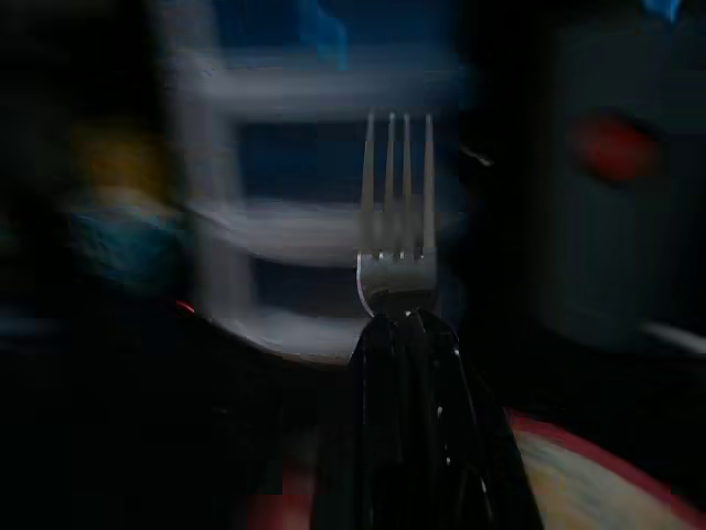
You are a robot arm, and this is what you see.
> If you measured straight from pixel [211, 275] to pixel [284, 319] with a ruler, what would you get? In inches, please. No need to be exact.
roughly 3 inches
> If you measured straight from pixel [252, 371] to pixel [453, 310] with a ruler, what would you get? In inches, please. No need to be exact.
roughly 8 inches
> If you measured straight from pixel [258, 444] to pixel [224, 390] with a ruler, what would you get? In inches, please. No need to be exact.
roughly 3 inches
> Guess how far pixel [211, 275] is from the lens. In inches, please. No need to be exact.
Its depth is about 16 inches.
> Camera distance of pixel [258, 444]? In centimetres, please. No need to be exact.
That's 29 centimetres.
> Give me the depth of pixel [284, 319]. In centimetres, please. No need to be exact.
It's 40 centimetres away.
